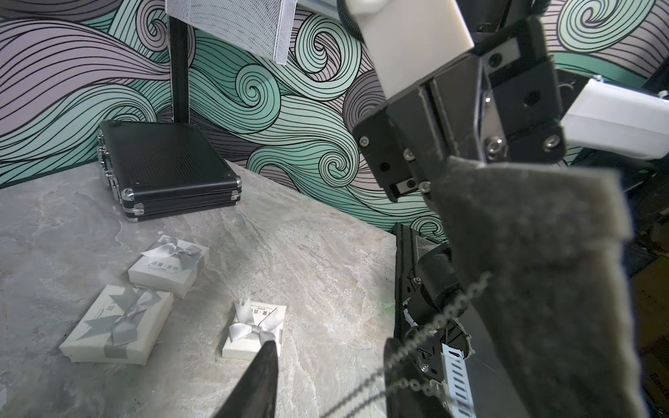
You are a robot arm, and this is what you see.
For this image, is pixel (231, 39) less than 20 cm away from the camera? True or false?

false

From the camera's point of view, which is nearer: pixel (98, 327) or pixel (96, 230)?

pixel (98, 327)

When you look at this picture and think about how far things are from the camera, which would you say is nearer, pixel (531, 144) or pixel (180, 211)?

pixel (531, 144)

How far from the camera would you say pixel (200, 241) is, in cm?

about 43.3 cm

